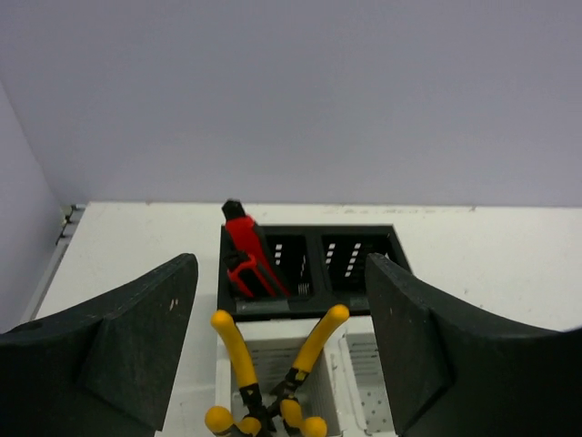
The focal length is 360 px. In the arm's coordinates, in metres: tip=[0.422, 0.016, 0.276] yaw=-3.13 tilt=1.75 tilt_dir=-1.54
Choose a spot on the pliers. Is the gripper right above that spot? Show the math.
Pliers: at (257, 422)
Going straight down, the gripper lands at: (263, 417)
Offset right in the picture: about -0.004 m
Offset up in the picture: about -0.007 m
Picture right, in the arm's axes = (cos(yaw), sin(yaw)) = (cos(-3.13), sin(-3.13)) = (-1.000, -0.012)
Picture up, in the arm's axes = (-sin(yaw), cos(yaw)) = (0.012, -1.000)
Move = offset right * picture right + offset up * picture up = -0.004 * (-1.000, -0.012) + (-0.007) * (0.012, -1.000) = (0.004, 0.007) m
New position = tip + move = (0.422, 0.016) + (0.004, 0.007) = (0.426, 0.023) m
Distance to move = sqrt(0.004^2 + 0.007^2) = 0.008 m
Lined up (within 0.02 m)? 0.008 < 0.02, so yes
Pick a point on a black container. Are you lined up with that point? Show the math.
Black container: at (320, 281)
Going straight down, the gripper lands at: (263, 417)
Offset right in the picture: about 0.043 m
Offset up in the picture: about 0.109 m
Picture right, in the arm's axes = (cos(yaw), sin(yaw)) = (cos(-3.13), sin(-3.13)) = (-1.000, -0.012)
Picture up, in the arm's axes = (-sin(yaw), cos(yaw)) = (0.012, -1.000)
Move = offset right * picture right + offset up * picture up = 0.043 * (-1.000, -0.012) + 0.109 * (0.012, -1.000) = (-0.042, -0.110) m
New position = tip + move = (0.422, 0.016) + (-0.042, -0.110) = (0.380, -0.094) m
Distance to move = sqrt((-0.042)^2 + (-0.110)^2) = 0.118 m
Lined up (within 0.02 m)? 0.118 >= 0.02, so no
